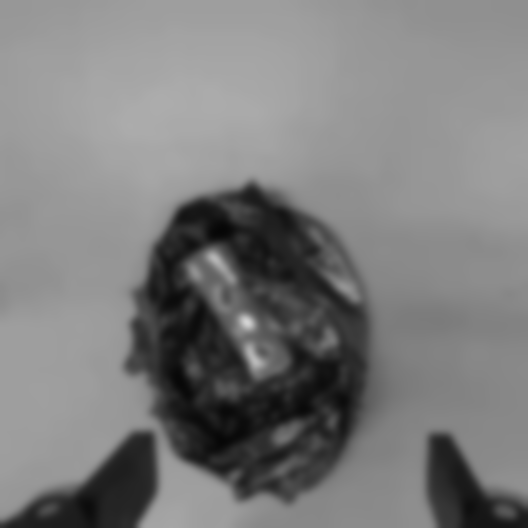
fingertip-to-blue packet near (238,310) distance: 41.9 centimeters.
